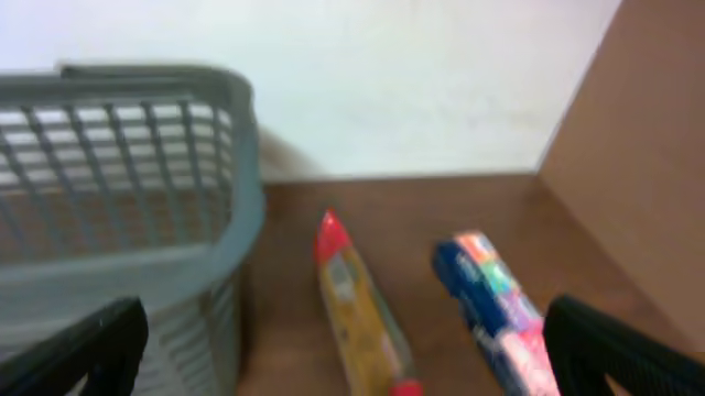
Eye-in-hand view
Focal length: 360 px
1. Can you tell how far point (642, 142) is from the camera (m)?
0.540 m
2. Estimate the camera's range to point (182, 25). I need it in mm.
490 mm
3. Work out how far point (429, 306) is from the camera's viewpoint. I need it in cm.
49.5 cm
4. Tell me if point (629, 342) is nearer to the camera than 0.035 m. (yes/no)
no
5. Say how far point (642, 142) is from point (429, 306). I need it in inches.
16.3 in
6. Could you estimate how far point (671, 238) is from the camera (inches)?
19.9 in
